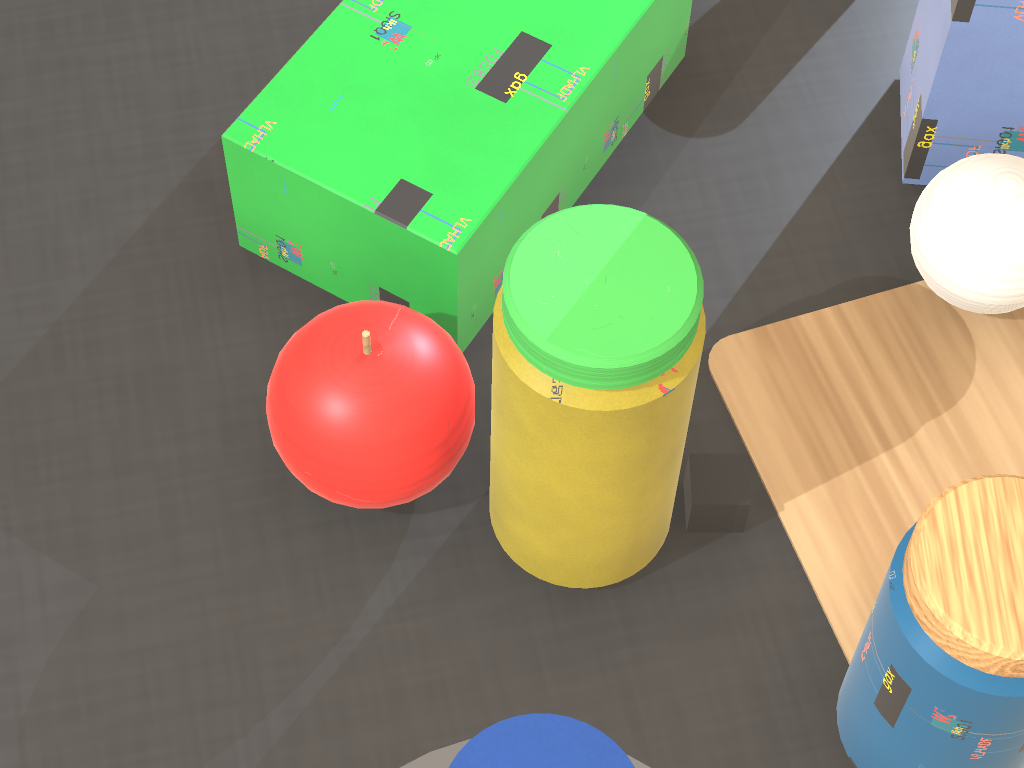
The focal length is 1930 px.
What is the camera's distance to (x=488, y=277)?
67.3 centimetres

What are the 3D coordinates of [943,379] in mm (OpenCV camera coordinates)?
(153, -2, 684)

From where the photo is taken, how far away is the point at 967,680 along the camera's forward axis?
1.696ft

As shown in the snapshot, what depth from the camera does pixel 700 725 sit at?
614 millimetres

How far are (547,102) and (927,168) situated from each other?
154 mm

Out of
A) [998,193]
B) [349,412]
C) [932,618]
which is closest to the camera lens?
[932,618]

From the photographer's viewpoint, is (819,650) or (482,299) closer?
(819,650)

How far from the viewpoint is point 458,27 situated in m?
0.686

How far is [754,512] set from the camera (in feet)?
2.151

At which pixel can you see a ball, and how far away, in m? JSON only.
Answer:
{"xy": [973, 233], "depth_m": 0.658}

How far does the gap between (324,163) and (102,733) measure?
0.658ft

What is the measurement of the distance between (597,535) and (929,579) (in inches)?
4.84

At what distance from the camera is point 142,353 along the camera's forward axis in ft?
2.249

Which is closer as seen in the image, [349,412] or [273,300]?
[349,412]

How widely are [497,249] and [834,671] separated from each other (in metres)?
0.182

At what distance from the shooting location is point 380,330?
0.617 m

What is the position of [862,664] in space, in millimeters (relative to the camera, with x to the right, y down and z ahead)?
(103, 83, 568)

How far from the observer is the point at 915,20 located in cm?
73.3
